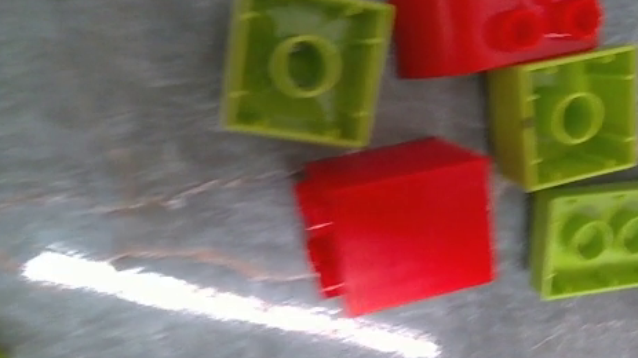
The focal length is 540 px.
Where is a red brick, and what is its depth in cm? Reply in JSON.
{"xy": [401, 225], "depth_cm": 12.3}
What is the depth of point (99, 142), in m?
0.132
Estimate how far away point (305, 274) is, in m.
0.155
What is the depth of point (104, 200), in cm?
13.7
